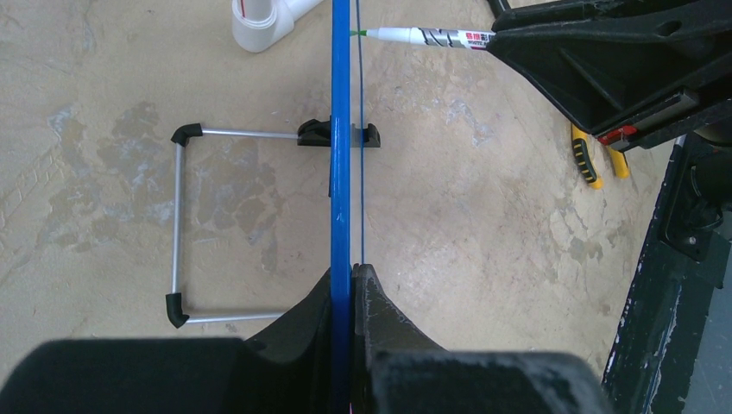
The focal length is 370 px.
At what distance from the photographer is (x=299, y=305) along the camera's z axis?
10.3 cm

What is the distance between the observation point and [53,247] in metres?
0.268

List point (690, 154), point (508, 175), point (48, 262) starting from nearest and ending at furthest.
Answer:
point (48, 262), point (508, 175), point (690, 154)

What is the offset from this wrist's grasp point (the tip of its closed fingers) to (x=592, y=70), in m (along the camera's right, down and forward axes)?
(0.121, -0.096, 0.039)

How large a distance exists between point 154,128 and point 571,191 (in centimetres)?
41.8

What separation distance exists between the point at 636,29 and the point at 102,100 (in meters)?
0.353

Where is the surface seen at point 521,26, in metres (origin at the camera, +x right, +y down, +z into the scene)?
(0.082, -0.101, 0.202)

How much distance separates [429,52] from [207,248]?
0.284 meters

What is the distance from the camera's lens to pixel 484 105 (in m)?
0.392

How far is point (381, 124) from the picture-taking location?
35.5cm

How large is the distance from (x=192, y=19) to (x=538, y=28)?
0.280 m

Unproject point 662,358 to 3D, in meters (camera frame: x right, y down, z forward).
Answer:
(0.329, 0.168, 0.415)

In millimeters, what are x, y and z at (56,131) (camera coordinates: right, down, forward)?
(-239, -59, 277)

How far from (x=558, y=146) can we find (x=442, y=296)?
0.218 m

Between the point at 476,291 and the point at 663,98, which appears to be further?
the point at 476,291

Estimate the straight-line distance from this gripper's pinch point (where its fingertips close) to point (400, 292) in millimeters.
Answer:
202

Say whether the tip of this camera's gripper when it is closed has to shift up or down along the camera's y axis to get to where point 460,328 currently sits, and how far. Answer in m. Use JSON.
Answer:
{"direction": "down", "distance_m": 0.089}

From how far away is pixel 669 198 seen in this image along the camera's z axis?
17.77 inches

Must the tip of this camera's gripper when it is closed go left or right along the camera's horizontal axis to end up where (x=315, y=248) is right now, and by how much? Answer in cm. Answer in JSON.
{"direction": "left", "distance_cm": 4.1}

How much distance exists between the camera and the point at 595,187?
0.410 m

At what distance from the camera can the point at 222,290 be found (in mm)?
298

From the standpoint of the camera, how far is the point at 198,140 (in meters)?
0.306

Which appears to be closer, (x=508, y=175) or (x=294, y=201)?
(x=294, y=201)

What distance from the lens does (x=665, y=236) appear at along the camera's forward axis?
436mm

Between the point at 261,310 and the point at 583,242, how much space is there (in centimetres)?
34.5

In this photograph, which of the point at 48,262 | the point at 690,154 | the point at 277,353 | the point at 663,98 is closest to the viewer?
the point at 277,353

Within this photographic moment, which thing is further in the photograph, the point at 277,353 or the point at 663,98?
the point at 663,98
